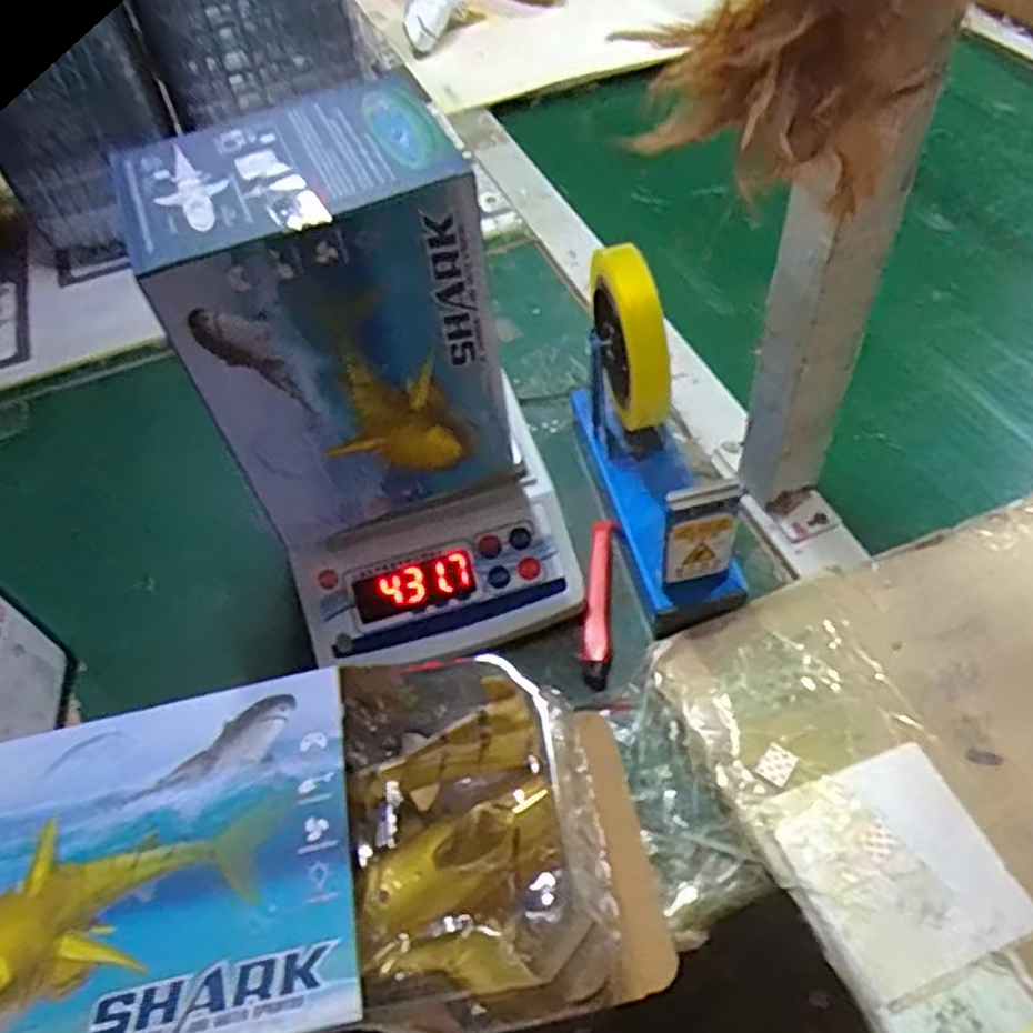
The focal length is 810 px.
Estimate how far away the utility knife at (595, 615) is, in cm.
53.2
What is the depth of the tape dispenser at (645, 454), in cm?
50.6
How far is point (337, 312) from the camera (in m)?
0.396
